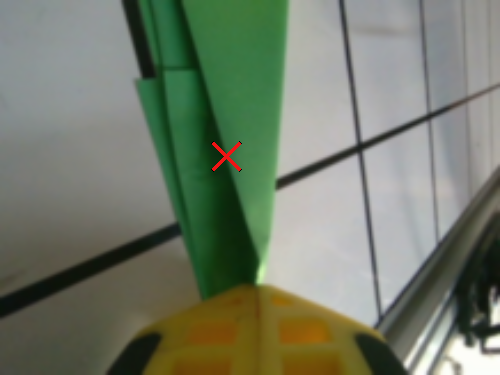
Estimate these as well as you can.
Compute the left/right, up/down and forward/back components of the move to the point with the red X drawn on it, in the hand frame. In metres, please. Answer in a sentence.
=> To get to the point with the red X drawn on it: 0.008m left, 0.042m up and 0.014m forward.
